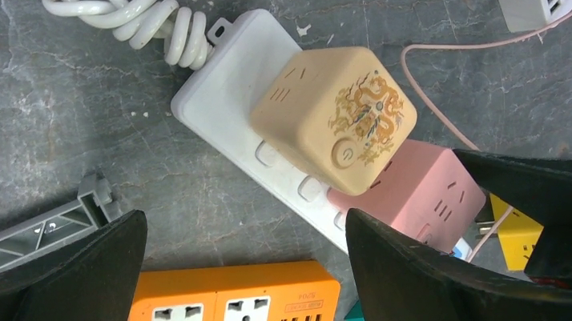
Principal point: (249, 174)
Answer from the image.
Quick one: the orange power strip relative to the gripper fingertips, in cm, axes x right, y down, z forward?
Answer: (-2.8, 7.2, 8.3)
